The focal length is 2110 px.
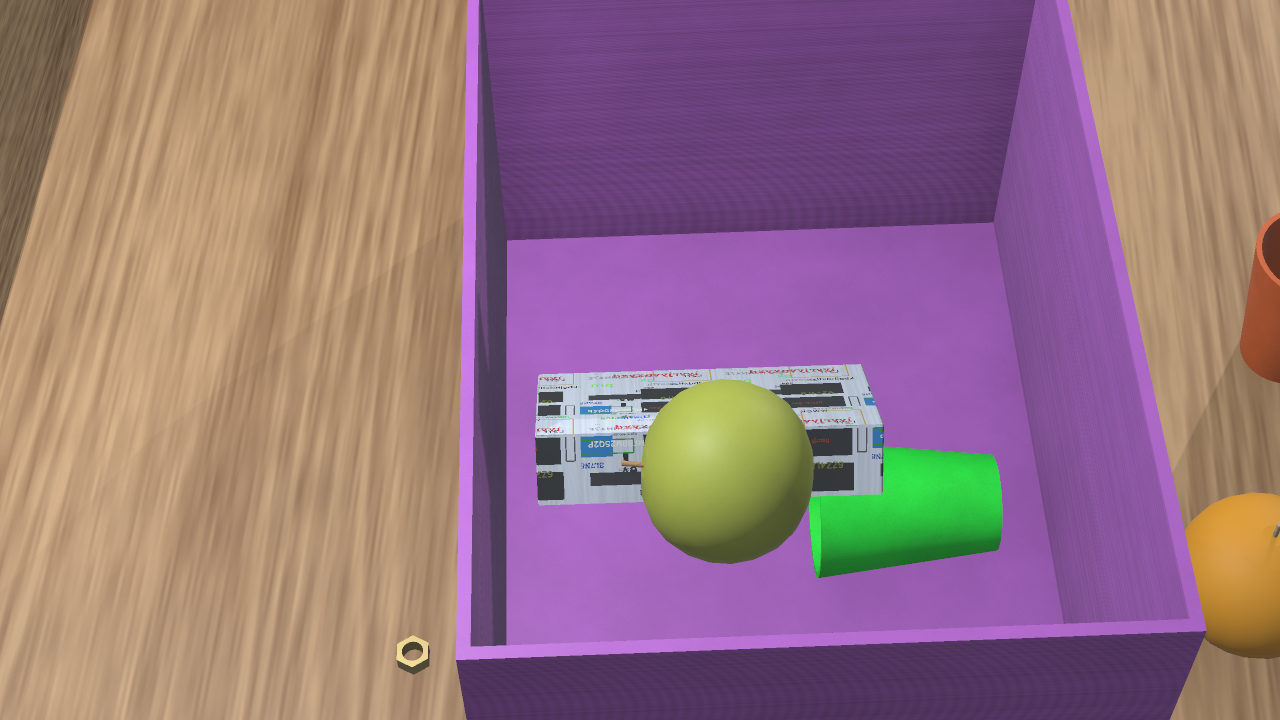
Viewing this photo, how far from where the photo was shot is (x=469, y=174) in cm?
99.1

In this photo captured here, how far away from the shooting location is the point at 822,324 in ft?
3.96

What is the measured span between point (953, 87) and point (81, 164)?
53.2 centimetres

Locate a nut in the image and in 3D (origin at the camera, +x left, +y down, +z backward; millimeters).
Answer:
[409,646], at (119, 148, -1088)

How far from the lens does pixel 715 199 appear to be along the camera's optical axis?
1.23m

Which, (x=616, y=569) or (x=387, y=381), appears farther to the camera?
(x=387, y=381)

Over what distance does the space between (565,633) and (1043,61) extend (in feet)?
1.26

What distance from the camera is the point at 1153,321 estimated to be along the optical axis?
1.21 metres

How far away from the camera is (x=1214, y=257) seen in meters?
1.24

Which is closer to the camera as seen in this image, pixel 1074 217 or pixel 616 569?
pixel 1074 217

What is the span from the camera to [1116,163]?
1.28 m

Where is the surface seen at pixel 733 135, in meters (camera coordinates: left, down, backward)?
(-0.052, -0.126, -1.181)

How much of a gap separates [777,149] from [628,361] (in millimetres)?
146

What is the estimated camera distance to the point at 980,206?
1239mm

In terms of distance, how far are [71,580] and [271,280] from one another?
219mm

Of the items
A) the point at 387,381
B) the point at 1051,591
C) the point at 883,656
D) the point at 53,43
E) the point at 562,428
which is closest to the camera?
the point at 883,656

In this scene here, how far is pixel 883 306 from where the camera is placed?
1.22 meters

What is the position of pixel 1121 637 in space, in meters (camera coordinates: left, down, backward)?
(-0.193, 0.111, -0.845)
